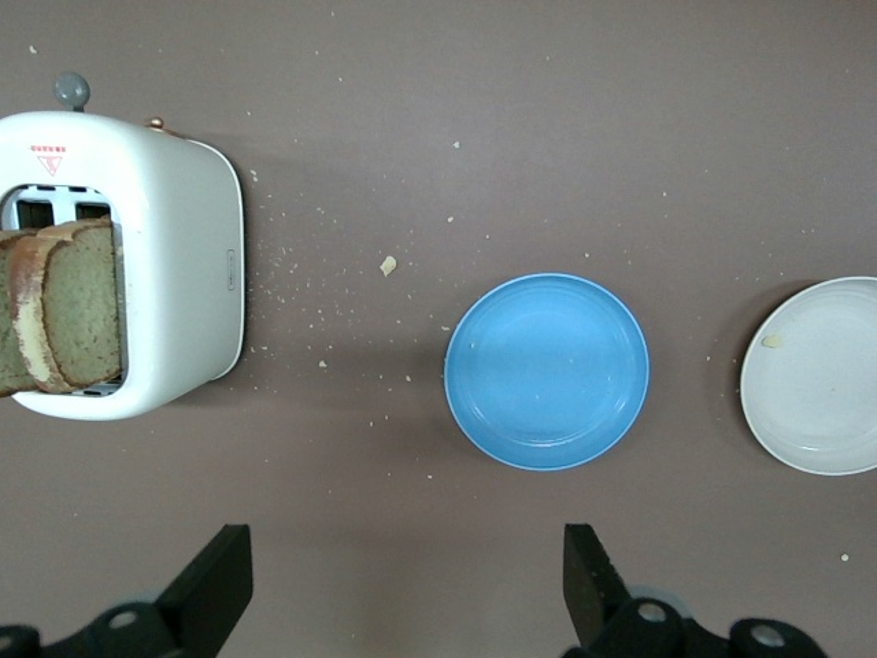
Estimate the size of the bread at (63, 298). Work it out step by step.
Real size ≈ 10.5 cm
Edge pixels: (57, 225), (72, 389)
Size in pixels = sqrt((72 - 57)^2 + (389 - 225)^2) = 165 px
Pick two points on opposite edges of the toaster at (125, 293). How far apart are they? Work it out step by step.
Real size ≈ 21.3 cm
Edge pixels: (115, 119), (133, 416)
Size in pixels = sqrt((133 - 115)^2 + (416 - 119)^2) = 298 px
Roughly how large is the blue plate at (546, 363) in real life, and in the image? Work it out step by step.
Real size ≈ 19.8 cm
Edge pixels: (444, 371), (648, 371)
Size in pixels = 648 - 444 = 204 px
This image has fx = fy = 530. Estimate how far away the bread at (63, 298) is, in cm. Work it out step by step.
Depth = focal length * real size / size in pixels = 530 * 10.5 / 165 = 33.7 cm
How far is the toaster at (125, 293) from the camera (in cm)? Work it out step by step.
Depth = focal length * real size / size in pixels = 530 * 21.3 / 298 = 37.9 cm
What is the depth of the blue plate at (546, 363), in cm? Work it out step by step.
Depth = focal length * real size / size in pixels = 530 * 19.8 / 204 = 51.4 cm
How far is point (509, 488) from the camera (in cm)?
56.4
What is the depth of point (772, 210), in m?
0.50
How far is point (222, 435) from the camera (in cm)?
56.3
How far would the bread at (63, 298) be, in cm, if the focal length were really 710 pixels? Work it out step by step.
Depth = focal length * real size / size in pixels = 710 * 10.5 / 165 = 45.2 cm
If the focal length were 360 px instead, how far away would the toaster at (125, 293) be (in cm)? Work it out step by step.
Depth = focal length * real size / size in pixels = 360 * 21.3 / 298 = 25.7 cm
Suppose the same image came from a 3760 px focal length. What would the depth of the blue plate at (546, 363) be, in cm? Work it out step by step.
Depth = focal length * real size / size in pixels = 3760 * 19.8 / 204 = 364.9 cm
